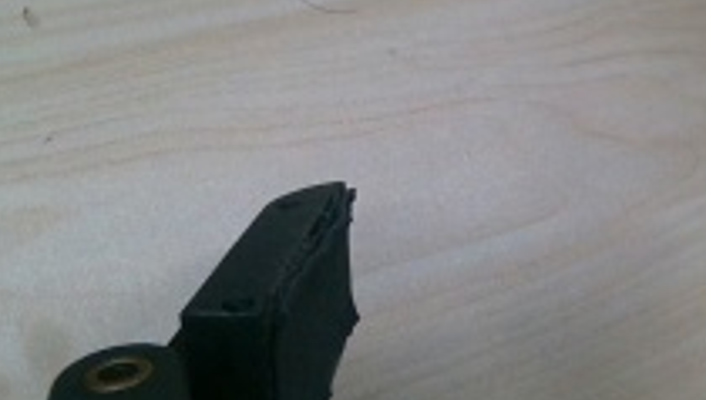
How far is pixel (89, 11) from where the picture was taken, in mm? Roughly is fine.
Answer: 154
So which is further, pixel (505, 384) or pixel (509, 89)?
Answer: pixel (509, 89)
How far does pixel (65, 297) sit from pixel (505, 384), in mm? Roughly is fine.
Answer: 72
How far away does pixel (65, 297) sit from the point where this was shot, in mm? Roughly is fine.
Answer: 125
